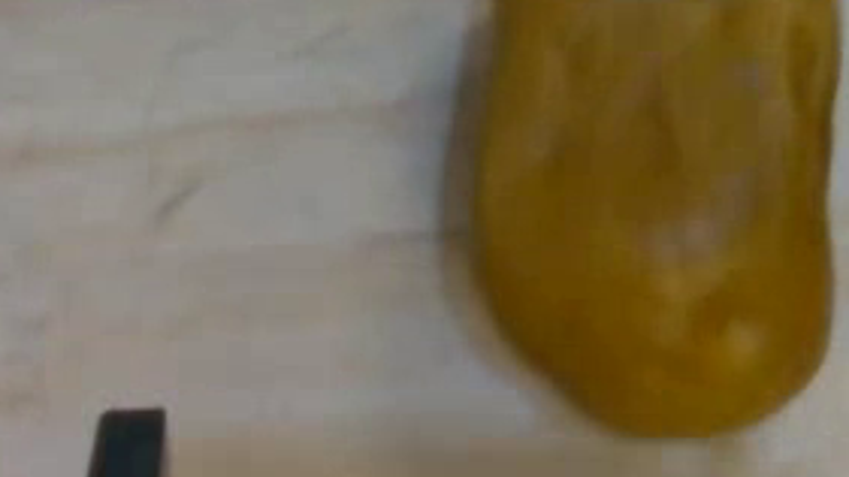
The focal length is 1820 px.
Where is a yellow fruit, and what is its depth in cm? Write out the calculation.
Position in the image: (654, 170)
Edges: (483, 135), (830, 144)
Size in the image = √((830 - 483)² + (144 - 135)²) = 347 px
Physical size ≈ 5.5 cm
Distance = focal length · physical size / size in the image = 1820 · 5.5 / 347 = 28.8 cm
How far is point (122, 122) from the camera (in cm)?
34.6
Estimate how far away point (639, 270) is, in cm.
28.4
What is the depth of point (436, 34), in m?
0.34
